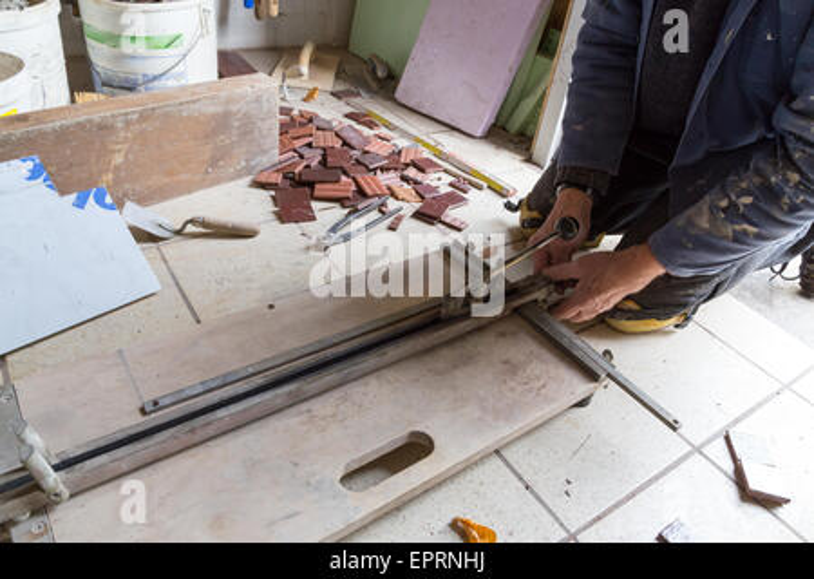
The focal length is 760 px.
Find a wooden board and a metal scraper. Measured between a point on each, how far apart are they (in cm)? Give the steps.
Wooden board: pixel (304, 435), depth ≈ 97.7 cm
Metal scraper: pixel (170, 230), depth ≈ 140.1 cm
Difference across the image ≈ 42.1 cm
Depth difference = 140.1 − 97.7 = 42.4 cm
Total distance = √(difference across the image² + depth difference²) = √(42.1² + 42.4²) = 59.8 cm
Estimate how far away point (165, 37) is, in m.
1.586
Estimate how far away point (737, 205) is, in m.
0.966
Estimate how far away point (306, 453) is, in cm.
96.1
